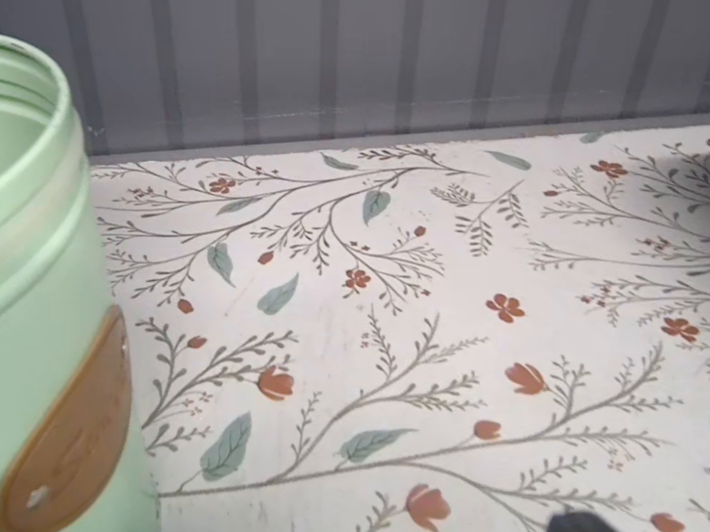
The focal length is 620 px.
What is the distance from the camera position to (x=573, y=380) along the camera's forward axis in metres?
0.28

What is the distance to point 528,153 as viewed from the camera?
413mm

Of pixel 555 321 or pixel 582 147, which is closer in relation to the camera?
pixel 555 321

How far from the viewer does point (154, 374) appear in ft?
0.87

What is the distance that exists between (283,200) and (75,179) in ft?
0.79

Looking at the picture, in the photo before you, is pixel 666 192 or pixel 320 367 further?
pixel 666 192

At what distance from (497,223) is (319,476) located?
0.580ft

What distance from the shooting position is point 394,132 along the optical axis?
18.21 inches

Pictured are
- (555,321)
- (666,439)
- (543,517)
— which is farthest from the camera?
(555,321)

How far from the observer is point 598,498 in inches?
9.71

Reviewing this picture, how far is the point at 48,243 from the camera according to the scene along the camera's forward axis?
0.369 feet

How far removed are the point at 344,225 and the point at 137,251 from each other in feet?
0.38

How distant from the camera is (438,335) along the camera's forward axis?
11.61 inches

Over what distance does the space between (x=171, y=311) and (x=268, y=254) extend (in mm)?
61

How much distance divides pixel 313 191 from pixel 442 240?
0.259 feet

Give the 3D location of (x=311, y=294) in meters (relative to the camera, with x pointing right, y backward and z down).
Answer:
(-0.023, -0.306, 0.012)

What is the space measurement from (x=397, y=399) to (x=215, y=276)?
107 millimetres

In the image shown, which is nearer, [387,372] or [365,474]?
[365,474]

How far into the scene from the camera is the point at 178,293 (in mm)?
301

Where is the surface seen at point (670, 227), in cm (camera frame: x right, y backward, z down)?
(16.3, -36.5, -2.2)

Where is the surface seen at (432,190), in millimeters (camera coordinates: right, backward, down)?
(43, -378, -44)

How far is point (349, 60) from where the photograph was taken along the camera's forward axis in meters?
0.42

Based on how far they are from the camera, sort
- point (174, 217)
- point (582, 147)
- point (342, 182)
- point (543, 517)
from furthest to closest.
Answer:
point (582, 147), point (342, 182), point (174, 217), point (543, 517)
